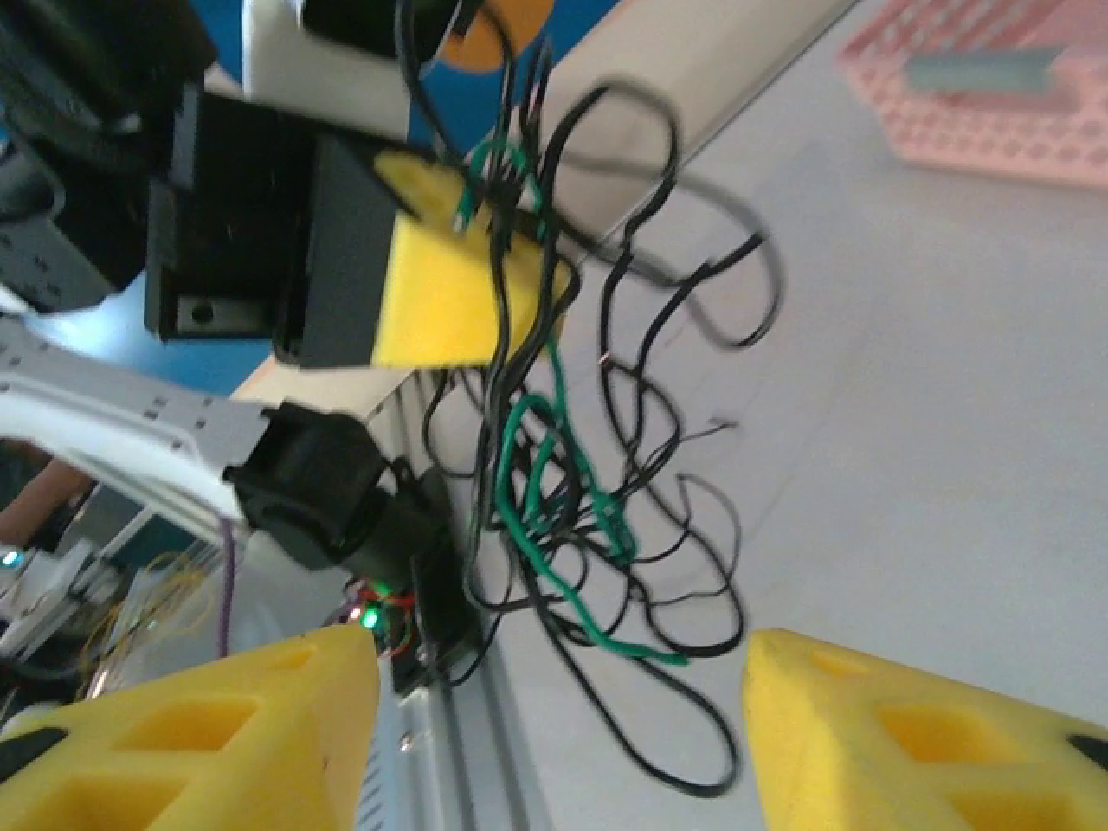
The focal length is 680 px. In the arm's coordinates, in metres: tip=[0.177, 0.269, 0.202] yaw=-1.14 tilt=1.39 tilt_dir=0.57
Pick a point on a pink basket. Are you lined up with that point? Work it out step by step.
Pink basket: at (1048, 137)
Going straight down, the gripper lands: below the picture
Gap right in the picture: about 0.167 m
Gap up in the picture: about 0.269 m
Picture right, in the arm's axes = (cos(yaw), sin(yaw)) = (cos(-1.14), sin(-1.14)) = (0.418, -0.909)
Picture up, in the arm's axes = (-sin(yaw), cos(yaw)) = (0.909, 0.418)
Move = gap right * picture right + gap up * picture up = 0.167 * (0.418, -0.909) + 0.269 * (0.909, 0.418) = (0.314, -0.039) m
New position = tip + move = (0.177, 0.269) + (0.314, -0.039) = (0.491, 0.230) m
Length of the move = sqrt(0.314^2 + (-0.039)^2) = 0.316 m
Lined up (within 0.02 m)? 0.316 >= 0.02, so no
